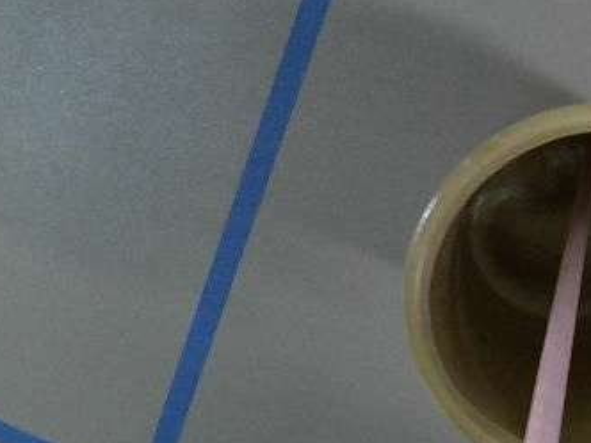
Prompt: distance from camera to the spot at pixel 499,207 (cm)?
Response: 27.8 centimetres

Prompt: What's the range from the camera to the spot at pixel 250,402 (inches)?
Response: 12.7 inches

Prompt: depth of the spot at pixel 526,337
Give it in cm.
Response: 25.6 centimetres

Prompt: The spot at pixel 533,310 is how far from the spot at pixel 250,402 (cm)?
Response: 11.6 centimetres

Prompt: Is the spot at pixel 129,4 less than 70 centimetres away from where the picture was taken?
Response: yes

